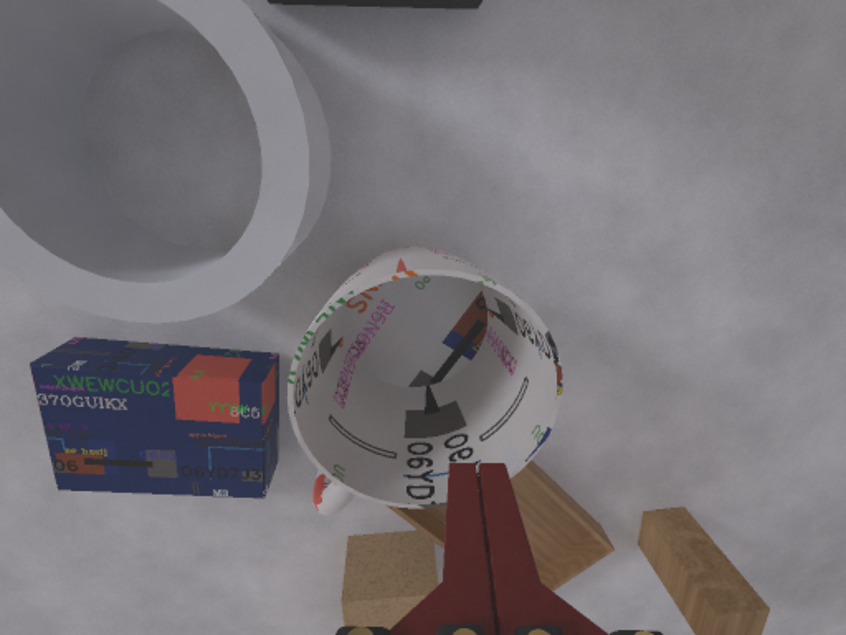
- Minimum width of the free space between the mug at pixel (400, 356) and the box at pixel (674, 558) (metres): 0.138
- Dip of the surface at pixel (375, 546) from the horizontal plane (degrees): 90
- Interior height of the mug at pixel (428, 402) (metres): 0.065
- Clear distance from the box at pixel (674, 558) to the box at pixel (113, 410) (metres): 0.207
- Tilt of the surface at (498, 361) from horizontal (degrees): 82
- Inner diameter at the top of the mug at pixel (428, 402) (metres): 0.080
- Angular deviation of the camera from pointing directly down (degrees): 22
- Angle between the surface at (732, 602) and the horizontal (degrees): 90
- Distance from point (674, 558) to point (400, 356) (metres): 0.177
